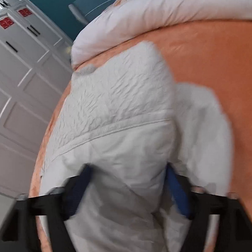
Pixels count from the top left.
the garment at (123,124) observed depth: 12cm
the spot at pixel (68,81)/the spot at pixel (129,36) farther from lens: the spot at pixel (68,81)
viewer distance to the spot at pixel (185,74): 31cm
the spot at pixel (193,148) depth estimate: 17cm
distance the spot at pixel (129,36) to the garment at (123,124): 74cm
